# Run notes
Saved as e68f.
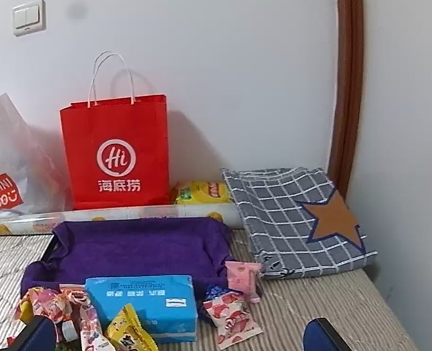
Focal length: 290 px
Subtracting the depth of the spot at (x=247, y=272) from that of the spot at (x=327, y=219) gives 18.9 cm.
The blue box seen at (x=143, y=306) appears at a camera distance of 32.7 cm.
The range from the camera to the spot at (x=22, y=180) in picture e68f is 54.0 cm.
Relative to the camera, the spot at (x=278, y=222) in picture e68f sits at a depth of 58.1 cm.
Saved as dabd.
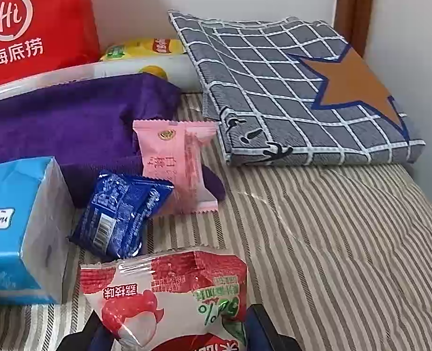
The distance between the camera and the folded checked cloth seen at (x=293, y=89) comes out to 33.3 cm.
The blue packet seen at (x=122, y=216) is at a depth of 17.2 cm.
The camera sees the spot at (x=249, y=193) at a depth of 23.5 cm.
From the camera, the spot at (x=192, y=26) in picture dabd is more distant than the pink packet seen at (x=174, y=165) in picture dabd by 17.3 cm.
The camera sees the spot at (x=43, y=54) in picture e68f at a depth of 58.6 cm.
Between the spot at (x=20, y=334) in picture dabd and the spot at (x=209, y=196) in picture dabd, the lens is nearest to the spot at (x=20, y=334) in picture dabd.
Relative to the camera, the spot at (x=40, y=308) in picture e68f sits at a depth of 27.2 cm.
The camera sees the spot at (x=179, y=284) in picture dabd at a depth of 9.3 cm.
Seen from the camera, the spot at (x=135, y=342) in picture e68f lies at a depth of 28.1 cm.
